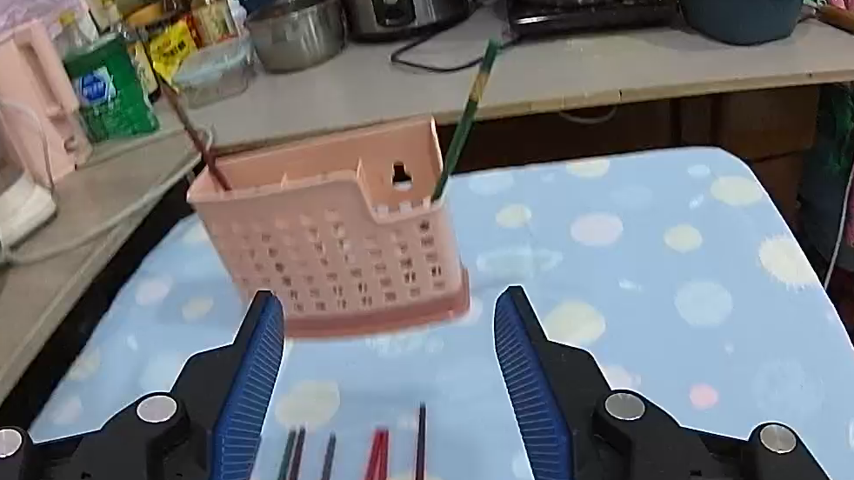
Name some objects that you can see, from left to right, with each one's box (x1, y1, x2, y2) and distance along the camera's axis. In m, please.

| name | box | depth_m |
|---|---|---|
| green detergent bottle | [63, 35, 158, 143] | 0.803 |
| clear plastic container | [173, 36, 254, 109] | 0.897 |
| pink plastic basket | [188, 117, 470, 337] | 0.376 |

